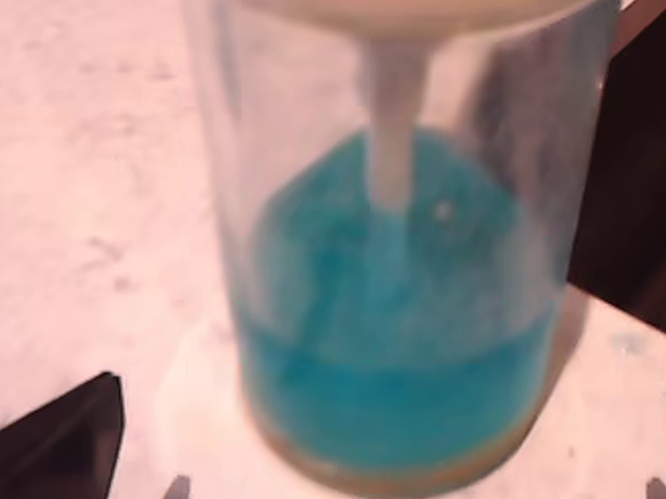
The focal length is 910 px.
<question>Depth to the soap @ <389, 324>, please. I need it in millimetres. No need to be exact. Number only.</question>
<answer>135</answer>
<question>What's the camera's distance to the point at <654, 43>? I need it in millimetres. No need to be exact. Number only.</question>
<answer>335</answer>
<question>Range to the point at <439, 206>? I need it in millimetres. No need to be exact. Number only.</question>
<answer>119</answer>
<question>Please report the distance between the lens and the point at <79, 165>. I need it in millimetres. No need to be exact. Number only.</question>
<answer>232</answer>
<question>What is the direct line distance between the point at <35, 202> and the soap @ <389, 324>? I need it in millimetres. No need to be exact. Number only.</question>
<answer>121</answer>
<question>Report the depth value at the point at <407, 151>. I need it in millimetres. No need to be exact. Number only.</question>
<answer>112</answer>
